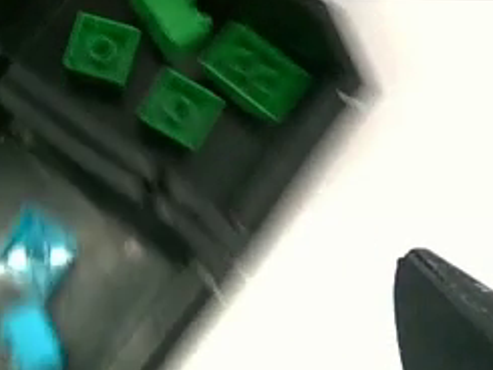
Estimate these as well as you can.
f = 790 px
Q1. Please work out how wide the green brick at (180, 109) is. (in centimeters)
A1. For the green brick at (180, 109), the width is 3.8 cm.

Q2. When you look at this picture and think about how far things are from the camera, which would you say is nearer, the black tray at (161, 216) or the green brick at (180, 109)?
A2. Of the green brick at (180, 109) and the black tray at (161, 216), the one nearer the lens is the black tray.

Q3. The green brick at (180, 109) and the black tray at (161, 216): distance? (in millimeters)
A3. Measured in 3D, the distance from the green brick at (180, 109) to the black tray at (161, 216) is 83 mm.

